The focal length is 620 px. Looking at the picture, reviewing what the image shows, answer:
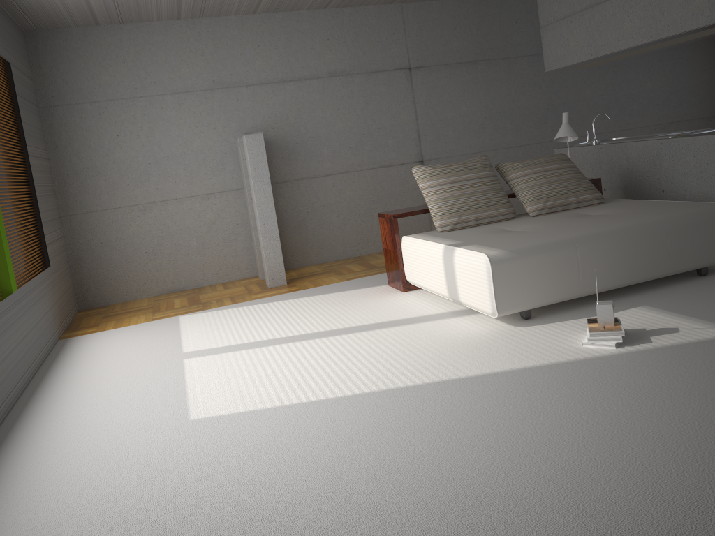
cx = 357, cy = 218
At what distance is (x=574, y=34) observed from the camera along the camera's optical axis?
7014 mm

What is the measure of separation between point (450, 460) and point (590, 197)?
375 cm

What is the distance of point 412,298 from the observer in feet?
17.5

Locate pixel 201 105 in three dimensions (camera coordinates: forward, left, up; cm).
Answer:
(731, 185, 135)

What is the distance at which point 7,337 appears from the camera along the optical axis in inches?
163

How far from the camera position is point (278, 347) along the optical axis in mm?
4481

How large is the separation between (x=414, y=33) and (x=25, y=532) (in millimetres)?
6999

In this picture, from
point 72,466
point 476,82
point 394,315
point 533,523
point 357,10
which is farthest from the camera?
point 476,82

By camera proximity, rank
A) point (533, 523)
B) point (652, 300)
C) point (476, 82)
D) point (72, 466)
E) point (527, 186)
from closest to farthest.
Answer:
1. point (533, 523)
2. point (72, 466)
3. point (652, 300)
4. point (527, 186)
5. point (476, 82)

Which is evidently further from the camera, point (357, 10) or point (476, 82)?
point (476, 82)

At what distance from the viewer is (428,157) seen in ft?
26.9

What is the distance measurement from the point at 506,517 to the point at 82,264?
6.13m

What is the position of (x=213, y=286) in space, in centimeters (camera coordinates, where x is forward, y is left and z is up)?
(734, 171, -81)

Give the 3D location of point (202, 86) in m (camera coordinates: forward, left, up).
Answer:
(7.30, 1.84, 1.56)

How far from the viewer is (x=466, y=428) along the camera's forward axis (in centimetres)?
279

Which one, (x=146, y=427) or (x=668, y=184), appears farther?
(x=668, y=184)

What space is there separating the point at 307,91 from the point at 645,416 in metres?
5.87

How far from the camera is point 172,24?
7.16 meters

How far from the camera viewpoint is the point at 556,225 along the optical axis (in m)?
4.88

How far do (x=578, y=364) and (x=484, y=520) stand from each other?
4.83 feet

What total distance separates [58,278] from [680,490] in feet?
19.0

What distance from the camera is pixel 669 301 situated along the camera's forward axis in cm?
422

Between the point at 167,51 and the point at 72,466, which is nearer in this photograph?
the point at 72,466
